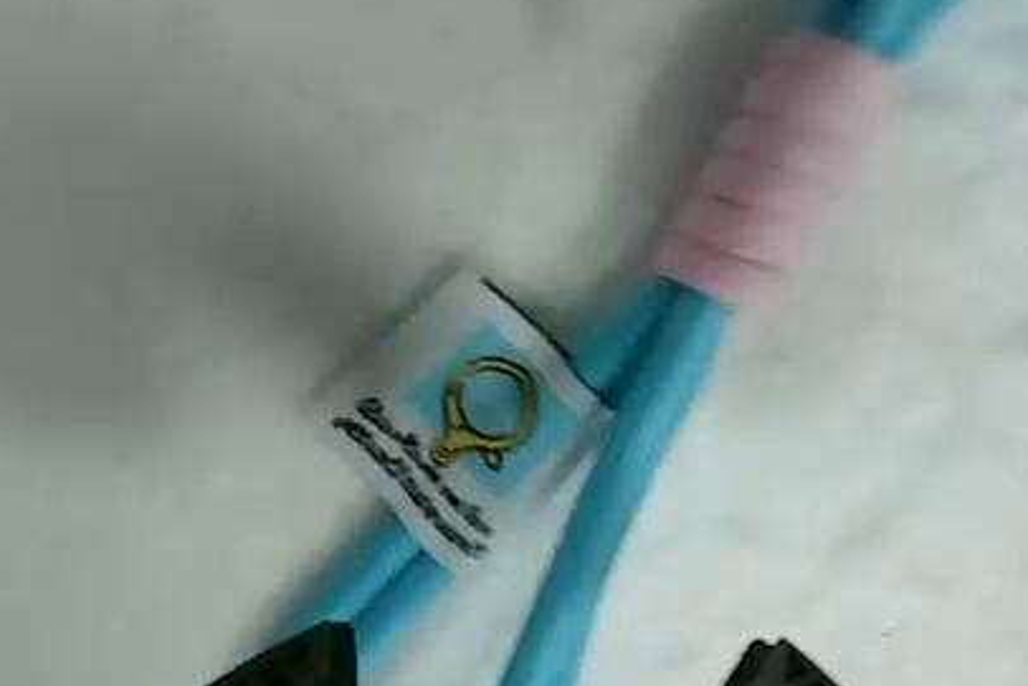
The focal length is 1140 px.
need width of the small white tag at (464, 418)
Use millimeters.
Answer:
29 millimeters
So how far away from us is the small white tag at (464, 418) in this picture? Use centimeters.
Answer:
14.9 centimeters
